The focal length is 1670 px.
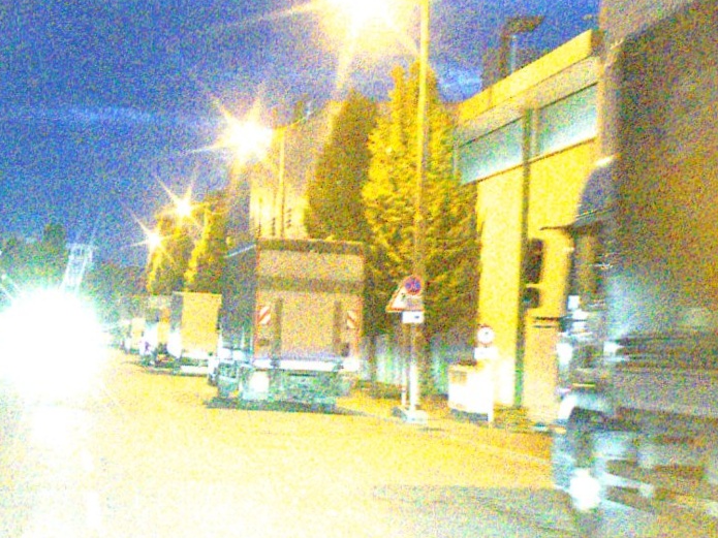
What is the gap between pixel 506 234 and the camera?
43.1m

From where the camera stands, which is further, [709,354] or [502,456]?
[502,456]

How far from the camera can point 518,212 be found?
138 ft

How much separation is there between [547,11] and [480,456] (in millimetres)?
49552

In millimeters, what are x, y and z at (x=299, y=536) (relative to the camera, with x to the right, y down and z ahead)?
(-479, 2041, 13278)

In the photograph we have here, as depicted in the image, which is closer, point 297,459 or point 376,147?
point 297,459

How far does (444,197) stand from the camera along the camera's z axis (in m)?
44.4

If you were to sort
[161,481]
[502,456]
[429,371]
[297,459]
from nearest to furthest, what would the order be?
[161,481]
[297,459]
[502,456]
[429,371]

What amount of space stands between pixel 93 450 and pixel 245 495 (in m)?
6.04

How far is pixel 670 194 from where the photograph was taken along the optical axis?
11.9 meters

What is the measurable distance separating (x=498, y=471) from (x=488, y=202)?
24.8 metres

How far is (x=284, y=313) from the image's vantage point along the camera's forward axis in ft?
129

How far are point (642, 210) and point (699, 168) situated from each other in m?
1.19

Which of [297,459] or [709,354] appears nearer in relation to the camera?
[709,354]

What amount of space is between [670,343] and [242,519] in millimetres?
4421

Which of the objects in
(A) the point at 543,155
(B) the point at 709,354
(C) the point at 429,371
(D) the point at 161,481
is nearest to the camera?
(B) the point at 709,354

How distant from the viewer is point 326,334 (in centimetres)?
3938

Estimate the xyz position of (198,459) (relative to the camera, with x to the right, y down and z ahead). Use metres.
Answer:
(-2.04, 2.30, 21.06)

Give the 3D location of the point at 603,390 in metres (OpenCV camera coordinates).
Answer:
(1.98, 0.95, 13.74)

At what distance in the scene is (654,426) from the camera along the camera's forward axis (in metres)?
13.6

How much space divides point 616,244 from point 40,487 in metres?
6.41

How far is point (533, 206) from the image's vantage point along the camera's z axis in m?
40.7

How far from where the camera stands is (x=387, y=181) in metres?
44.5
